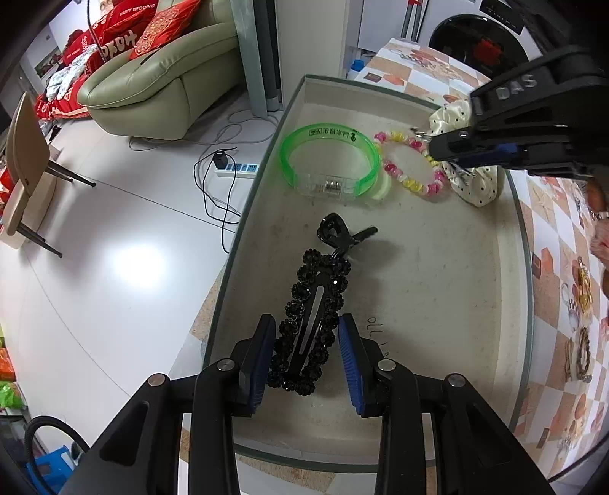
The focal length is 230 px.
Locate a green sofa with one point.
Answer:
[164, 76]

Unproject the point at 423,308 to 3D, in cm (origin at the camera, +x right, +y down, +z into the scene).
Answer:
(7.8, 3.2, 14.1)

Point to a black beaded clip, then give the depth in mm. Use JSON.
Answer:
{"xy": [310, 320], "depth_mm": 121}

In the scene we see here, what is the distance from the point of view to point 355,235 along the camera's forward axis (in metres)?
0.147

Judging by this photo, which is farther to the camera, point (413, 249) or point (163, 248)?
point (163, 248)

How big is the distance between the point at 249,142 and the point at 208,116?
350 mm

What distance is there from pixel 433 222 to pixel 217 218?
775mm

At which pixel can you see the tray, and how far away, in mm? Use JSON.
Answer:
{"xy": [449, 289], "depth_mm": 146}

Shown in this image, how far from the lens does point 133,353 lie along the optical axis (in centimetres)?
64.3

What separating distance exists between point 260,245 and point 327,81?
171mm

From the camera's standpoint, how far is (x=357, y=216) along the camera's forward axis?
161mm

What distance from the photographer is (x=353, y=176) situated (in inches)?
6.80

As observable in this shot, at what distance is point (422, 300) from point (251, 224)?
0.122 m

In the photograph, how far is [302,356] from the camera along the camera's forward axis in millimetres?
114

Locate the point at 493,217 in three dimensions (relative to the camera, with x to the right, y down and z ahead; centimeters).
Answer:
(17.5, -4.0, 16.8)

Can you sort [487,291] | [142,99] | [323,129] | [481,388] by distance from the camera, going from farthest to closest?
1. [142,99]
2. [323,129]
3. [487,291]
4. [481,388]

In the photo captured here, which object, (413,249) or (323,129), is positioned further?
(323,129)

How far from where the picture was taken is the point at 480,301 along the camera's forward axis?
0.471ft

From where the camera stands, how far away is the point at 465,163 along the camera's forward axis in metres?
0.133

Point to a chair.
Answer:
[23,164]

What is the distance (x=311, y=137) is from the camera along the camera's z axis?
0.600 ft
